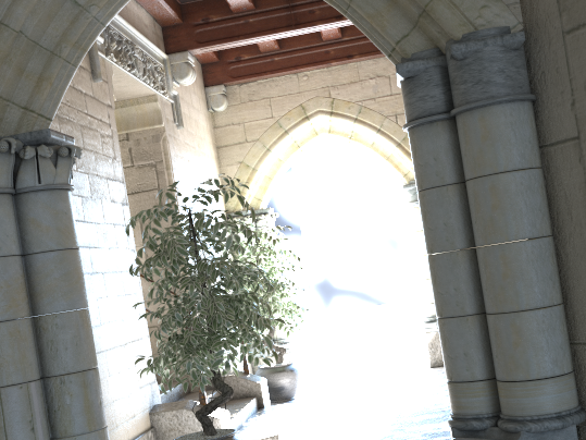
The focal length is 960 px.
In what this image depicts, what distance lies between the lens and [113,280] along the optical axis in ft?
17.6

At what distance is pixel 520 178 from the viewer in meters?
3.22

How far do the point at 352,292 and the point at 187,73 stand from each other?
4116 mm

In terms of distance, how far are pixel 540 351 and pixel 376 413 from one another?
3.70m

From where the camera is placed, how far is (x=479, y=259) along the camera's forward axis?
3315 millimetres

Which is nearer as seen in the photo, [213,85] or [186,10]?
[186,10]

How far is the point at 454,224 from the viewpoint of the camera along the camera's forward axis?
11.2 ft

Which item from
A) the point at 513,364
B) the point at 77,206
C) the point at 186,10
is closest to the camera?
the point at 513,364

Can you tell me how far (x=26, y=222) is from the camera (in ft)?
11.8

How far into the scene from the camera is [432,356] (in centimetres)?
895

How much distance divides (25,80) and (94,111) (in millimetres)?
1929

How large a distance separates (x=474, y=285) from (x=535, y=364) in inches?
14.0

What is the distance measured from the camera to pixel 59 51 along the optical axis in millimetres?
3613

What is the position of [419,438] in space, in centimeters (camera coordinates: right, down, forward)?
(74, 128, 559)

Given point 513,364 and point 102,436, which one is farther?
point 102,436

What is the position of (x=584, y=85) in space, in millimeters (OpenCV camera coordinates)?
(928, -426, 3120)

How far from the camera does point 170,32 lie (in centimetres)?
772

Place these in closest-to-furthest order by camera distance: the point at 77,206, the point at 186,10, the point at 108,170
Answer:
the point at 77,206 → the point at 108,170 → the point at 186,10

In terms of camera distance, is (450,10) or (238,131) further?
(238,131)

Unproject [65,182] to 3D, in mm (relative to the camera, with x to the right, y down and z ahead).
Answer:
(-865, -142, 3667)

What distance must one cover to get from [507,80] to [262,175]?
617 cm

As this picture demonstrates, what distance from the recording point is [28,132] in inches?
141

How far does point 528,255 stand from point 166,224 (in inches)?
173
